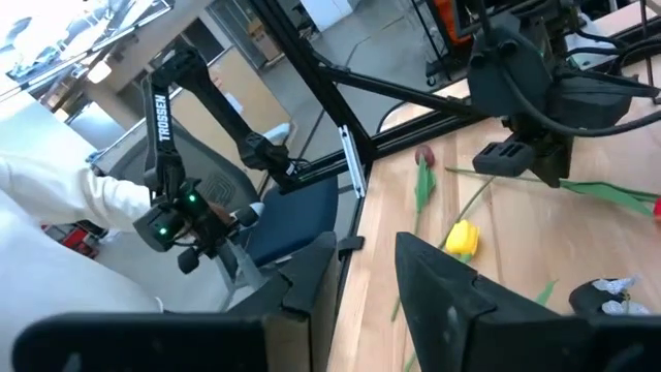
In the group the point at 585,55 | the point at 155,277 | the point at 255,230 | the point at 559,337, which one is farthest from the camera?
the point at 155,277

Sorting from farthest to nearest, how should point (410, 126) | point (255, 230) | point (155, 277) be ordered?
1. point (155, 277)
2. point (255, 230)
3. point (410, 126)

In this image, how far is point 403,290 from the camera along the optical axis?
0.094m

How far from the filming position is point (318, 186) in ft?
4.541

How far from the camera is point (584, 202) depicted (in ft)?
1.287

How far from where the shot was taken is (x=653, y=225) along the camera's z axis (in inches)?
13.13

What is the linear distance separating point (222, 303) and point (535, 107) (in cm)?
237.8

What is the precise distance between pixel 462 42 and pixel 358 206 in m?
2.297

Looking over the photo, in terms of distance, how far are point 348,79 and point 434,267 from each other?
59.0cm

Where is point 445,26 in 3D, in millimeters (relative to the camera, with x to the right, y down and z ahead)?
(837, -1181, 2420)

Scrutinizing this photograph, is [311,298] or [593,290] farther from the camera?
[593,290]

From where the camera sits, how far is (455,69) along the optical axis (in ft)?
8.376

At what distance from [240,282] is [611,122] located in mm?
1292

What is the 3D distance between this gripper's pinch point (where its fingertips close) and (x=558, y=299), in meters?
0.332

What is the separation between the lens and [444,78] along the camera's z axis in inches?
102.02

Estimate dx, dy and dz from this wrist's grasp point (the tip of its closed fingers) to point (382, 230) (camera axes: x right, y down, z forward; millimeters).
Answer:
(77, 55, 457)

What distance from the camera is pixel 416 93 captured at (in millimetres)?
617

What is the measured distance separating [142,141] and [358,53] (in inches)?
146.03

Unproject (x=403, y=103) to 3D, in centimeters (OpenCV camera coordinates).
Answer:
(17.9, -20.8, 82.6)

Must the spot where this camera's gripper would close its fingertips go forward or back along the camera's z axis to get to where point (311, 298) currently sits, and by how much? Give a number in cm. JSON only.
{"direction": "back", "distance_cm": 4.6}

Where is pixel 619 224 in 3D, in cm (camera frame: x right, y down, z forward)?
(30.8, 4.0, 35.2)

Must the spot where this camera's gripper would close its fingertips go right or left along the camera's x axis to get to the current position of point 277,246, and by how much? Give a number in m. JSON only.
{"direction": "left", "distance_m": 0.216}

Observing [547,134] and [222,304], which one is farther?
[222,304]

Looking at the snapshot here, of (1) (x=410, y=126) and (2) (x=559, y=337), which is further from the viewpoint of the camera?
(1) (x=410, y=126)

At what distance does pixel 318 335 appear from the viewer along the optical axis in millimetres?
70

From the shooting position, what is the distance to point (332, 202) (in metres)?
1.314

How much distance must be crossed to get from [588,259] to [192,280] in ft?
9.583
